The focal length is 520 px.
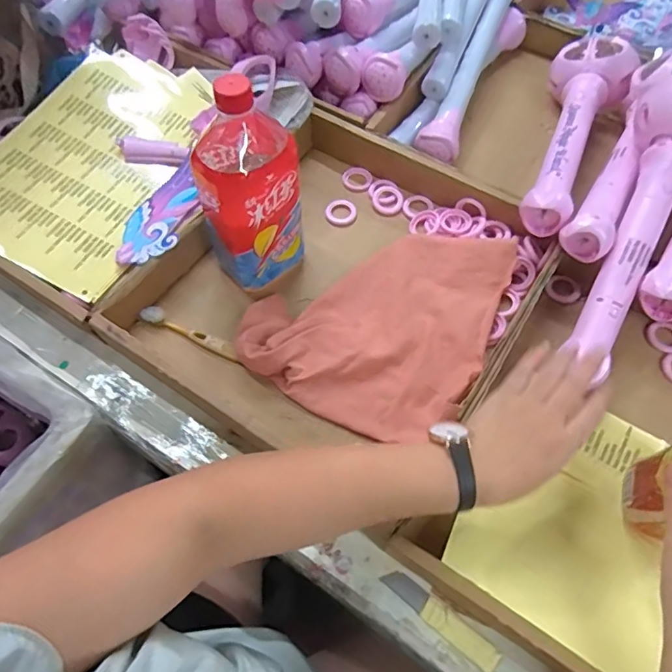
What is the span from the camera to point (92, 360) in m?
0.524

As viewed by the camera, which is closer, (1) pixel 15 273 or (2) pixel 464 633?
(2) pixel 464 633

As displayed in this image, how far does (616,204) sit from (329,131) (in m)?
0.340

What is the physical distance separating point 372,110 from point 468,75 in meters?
0.135

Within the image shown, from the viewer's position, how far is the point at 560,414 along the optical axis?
391 millimetres

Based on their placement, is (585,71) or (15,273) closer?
(15,273)

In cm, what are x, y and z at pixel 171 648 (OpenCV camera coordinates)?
(-8.9, 17.0, 27.9)

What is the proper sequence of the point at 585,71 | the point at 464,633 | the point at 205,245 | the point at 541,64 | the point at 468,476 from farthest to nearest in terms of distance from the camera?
the point at 541,64
the point at 585,71
the point at 205,245
the point at 464,633
the point at 468,476

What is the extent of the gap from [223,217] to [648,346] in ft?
1.473

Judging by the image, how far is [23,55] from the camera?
0.624 metres

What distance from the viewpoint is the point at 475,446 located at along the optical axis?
386mm

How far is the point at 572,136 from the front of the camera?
577mm

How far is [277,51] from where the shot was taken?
0.670 metres

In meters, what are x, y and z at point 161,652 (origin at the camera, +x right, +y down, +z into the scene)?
(-0.092, 0.167, 0.273)

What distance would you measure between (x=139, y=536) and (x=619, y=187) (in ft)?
1.767

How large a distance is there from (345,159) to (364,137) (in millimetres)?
37

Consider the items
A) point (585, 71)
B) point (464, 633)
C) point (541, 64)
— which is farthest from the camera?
point (541, 64)

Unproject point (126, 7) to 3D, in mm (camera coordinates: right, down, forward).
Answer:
(-293, -459, 720)

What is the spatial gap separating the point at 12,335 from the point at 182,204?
22.3 cm

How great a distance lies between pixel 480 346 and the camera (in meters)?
0.521

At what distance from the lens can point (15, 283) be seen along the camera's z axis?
0.527 metres

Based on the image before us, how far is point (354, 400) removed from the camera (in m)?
0.502

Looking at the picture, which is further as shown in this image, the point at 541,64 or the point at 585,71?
the point at 541,64
